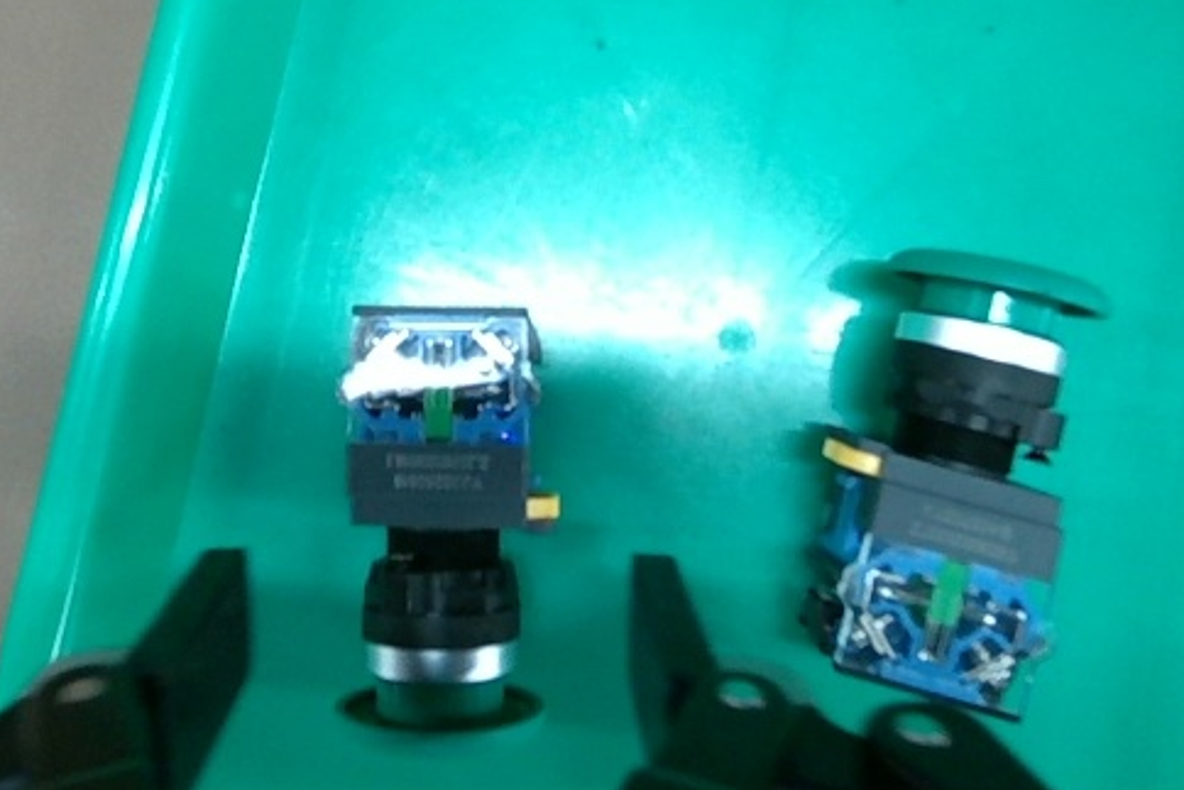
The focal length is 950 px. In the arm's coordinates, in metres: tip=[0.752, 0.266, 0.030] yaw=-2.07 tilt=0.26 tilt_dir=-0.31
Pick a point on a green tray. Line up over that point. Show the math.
Green tray: at (617, 1)
Where the gripper would land: (445, 600)
Error right in the image ≈ 0.035 m
Error up in the image ≈ 0.119 m
Image right, in the arm's axes = (cos(yaw), sin(yaw)) = (cos(-2.07), sin(-2.07)) = (-0.479, -0.878)
Image up, in the arm's axes = (-sin(yaw), cos(yaw)) = (0.878, -0.479)
Move = error right × image right + error up × image up = 0.035 × (-0.479, -0.878) + 0.119 × (0.878, -0.479) = (0.088, -0.088) m
Target = tip + move = (0.752, 0.266) + (0.088, -0.088) = (0.840, 0.178) m
Length of the move = √(0.088² + (-0.088)²) = 0.124 m
Lined up already (within 0.02 m)? 0.124 ≥ 0.02, so no
